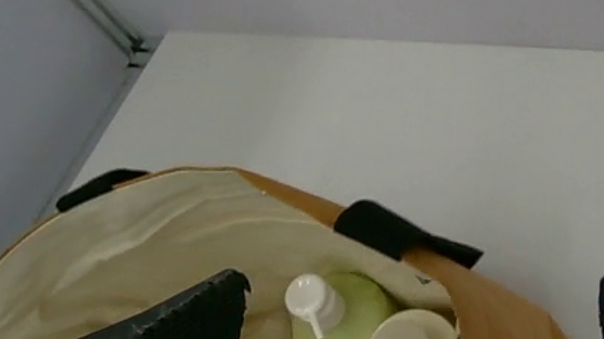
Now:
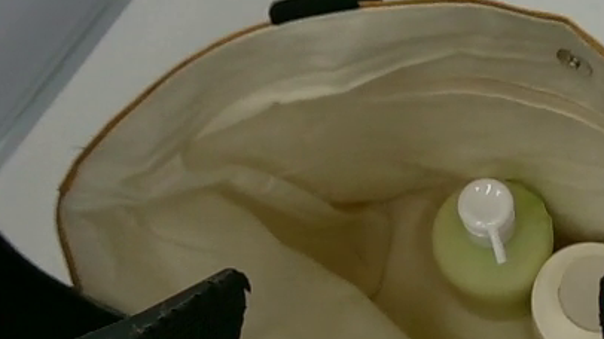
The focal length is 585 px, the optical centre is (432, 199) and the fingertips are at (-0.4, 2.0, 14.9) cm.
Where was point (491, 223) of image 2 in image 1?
[308, 309]
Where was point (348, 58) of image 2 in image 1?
[129, 221]
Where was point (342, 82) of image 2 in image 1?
[137, 237]
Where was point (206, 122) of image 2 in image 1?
[53, 283]
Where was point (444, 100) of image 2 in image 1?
[233, 229]
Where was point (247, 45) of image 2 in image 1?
[52, 228]
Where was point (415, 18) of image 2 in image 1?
[153, 188]
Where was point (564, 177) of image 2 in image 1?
[368, 262]
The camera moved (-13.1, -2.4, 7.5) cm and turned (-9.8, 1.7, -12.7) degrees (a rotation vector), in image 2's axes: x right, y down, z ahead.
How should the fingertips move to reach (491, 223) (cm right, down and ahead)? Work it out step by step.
In image 1: (308, 309)
Lens distortion: small
With the camera's turn undone = (308, 309) rotated by (9.8, -1.7, 12.7) degrees = (282, 177)
Parallax in x = 282 - 491 = -209 px
Pixels from centre = 282 - 432 = -150 px
Depth = (focal length * move right - pixels from centre * move ahead) / parallax = (585 * (-13.1) - (-150) * 7.5) / (-209) = (-7663.5 - (-1125)) / (-209) = -6538.5 / (-209) = 31.3 cm
Right of the camera = (x - centre x) * depth / focal length = (491 - 432) * 31.3 / 585 = 3.2 cm
Down from the camera = (y - centre y) * depth / focal length = (223 - 199) * 31.3 / 585 = 1.3 cm
From the fingertips = (right, down, depth) - fingertips = (3.2, 1.3, 31.3) - (-0.4, 2.0, 14.9) = (3.6, -0.7, 16.4) cm
If I closed now, would that point be between the fingertips? no
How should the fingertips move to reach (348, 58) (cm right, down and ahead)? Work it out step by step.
In image 1: (129, 221)
Lens distortion: small
With the camera's turn undone = (129, 221) rotated by (9.8, -1.7, 12.7) degrees = (115, 49)
Parallax in x = 115 - 348 = -233 px
Pixels from centre = 115 - 432 = -317 px
Depth = (focal length * move right - pixels from centre * move ahead) / parallax = (585 * (-13.1) - (-317) * 7.5) / (-233) = (-7663.5 - (-2377.5)) / (-233) = -5286 / (-233) = 22.7 cm
Right of the camera = (x - centre x) * depth / focal length = (348 - 432) * 22.7 / 585 = -3.3 cm
Down from the camera = (y - centre y) * depth / focal length = (58 - 199) * 22.7 / 585 = -5.5 cm
From the fingertips = (right, down, depth) - fingertips = (-3.3, -5.5, 22.7) - (-0.4, 2.0, 14.9) = (-2.9, -7.5, 7.8) cm
If I closed now, would that point be between the fingertips? no
